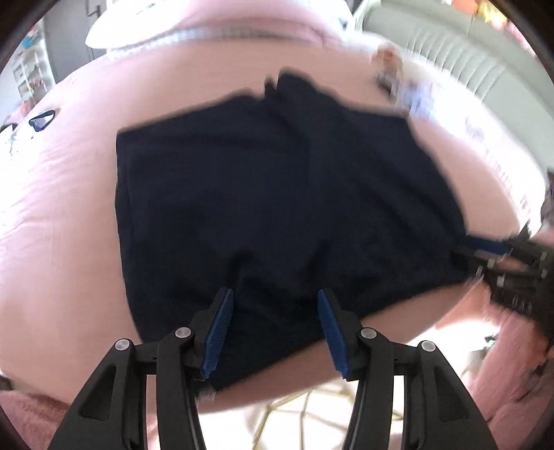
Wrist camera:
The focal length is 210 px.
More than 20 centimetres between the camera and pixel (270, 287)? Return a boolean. false
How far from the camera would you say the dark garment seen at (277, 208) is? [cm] 13.8
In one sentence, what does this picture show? It shows a dark cloth laid out on a pink bed, with black grippers reaching in from the bottom and the right.
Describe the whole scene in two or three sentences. A dark piece of fabric is spread out on a surface covered in smooth pink bedding, with a pillow and a pale padded headboard further back. A black gripper with blue fingertips reaches in from the bottom, and another black gripper is at the cloth's right side. A few small blurry items sit in the background.
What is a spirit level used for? It is used to check whether a surface is perfectly horizontal or vertical.
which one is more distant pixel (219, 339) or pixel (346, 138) pixel (346, 138)
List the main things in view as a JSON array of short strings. ["dark cloth", "pink bedding", "pillow", "padded headboard", "black gripper with blue fingertips", "second black gripper at the right edge"]
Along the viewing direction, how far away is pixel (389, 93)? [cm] 29.5
